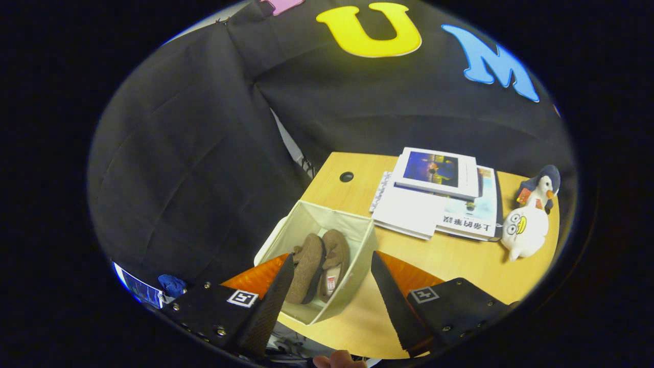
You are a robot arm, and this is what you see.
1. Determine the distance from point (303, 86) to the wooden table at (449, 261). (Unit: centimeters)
91 centimetres
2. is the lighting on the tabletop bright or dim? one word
Bright
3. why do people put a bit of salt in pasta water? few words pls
to season the pasta
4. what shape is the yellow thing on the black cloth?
It's shaped like a letter U.
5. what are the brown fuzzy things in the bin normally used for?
wearing on your feet
